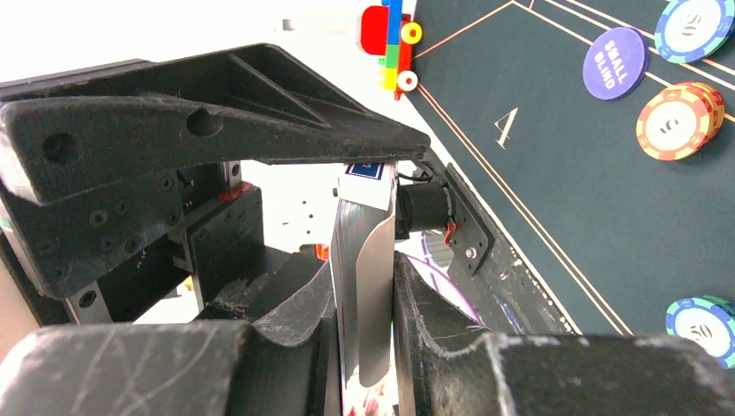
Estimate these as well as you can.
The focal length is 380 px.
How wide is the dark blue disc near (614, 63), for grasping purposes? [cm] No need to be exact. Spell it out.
Four centimetres
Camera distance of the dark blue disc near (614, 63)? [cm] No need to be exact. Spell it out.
Twenty-six centimetres
